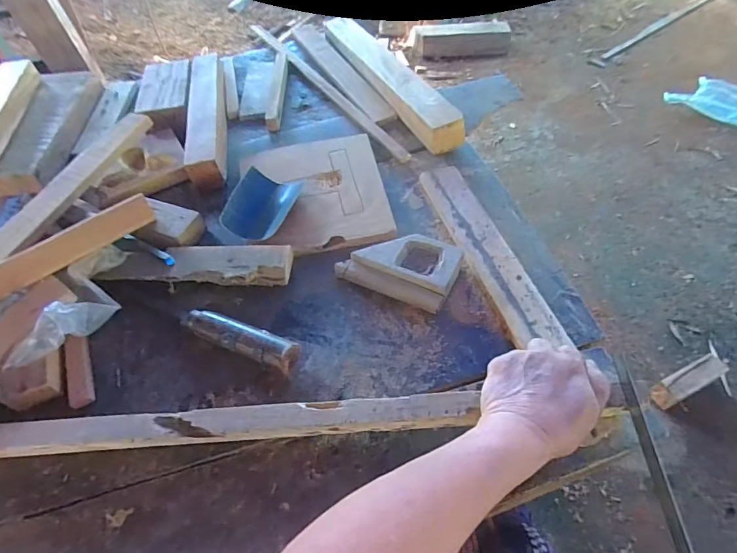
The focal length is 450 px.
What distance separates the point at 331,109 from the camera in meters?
0.72

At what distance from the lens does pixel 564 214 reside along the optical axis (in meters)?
1.55

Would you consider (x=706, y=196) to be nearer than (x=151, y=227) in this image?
No

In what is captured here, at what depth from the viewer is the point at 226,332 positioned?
45.0cm

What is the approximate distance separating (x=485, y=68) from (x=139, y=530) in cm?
242.6

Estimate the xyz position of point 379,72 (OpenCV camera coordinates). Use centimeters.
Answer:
(1.8, -32.2, 70.5)

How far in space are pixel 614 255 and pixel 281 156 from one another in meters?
1.20

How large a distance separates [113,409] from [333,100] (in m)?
0.54

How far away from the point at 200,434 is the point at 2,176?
0.50 m

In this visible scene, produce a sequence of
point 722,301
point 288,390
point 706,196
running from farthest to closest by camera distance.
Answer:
point 706,196, point 722,301, point 288,390

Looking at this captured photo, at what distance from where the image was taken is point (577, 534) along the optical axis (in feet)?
3.13

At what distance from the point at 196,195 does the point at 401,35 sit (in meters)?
2.25

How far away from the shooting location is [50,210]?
55.2cm

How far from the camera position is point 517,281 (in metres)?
0.49

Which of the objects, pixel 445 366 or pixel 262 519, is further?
pixel 445 366

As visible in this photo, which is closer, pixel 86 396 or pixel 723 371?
pixel 86 396

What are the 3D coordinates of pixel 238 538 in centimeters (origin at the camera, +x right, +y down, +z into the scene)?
(-10.9, 22.0, 37.4)

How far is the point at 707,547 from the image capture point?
94.5cm

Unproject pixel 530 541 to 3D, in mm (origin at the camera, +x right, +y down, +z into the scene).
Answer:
(162, 265, 446)

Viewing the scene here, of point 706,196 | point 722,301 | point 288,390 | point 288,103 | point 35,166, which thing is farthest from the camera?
point 706,196

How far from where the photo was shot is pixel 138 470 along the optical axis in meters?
0.40

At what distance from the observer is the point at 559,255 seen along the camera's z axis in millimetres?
1432

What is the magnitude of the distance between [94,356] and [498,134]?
1.77 meters
